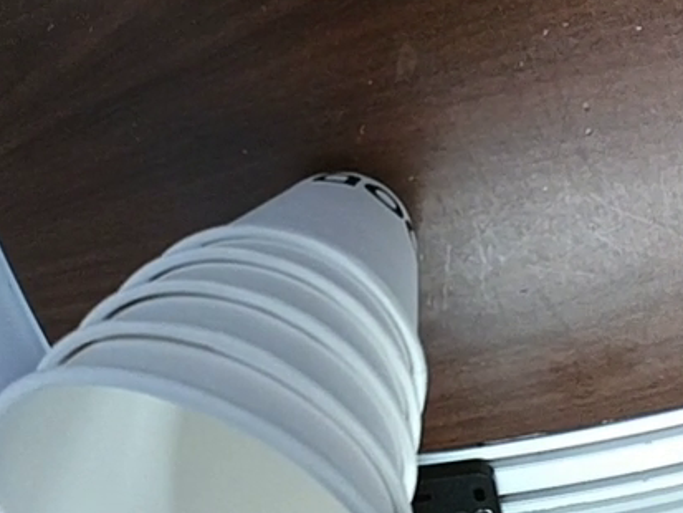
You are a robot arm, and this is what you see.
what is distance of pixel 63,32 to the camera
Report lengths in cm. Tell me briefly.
About 23.8 cm.
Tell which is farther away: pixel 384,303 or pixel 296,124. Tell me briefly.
I'd go with pixel 296,124.
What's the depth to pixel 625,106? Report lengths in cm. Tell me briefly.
It's about 20.3 cm away.
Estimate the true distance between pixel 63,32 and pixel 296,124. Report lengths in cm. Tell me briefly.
Somewhere around 13.0 cm.
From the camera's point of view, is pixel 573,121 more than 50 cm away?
no
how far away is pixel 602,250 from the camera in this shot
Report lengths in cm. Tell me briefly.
Pixel 602,250 sits about 22.8 cm away.
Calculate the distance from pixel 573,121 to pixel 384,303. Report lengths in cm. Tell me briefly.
It's about 13.2 cm.
